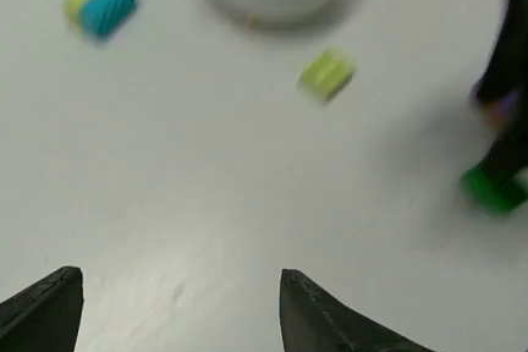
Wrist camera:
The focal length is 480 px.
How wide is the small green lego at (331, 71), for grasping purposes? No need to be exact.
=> 3 cm
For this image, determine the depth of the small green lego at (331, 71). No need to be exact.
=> 44 cm
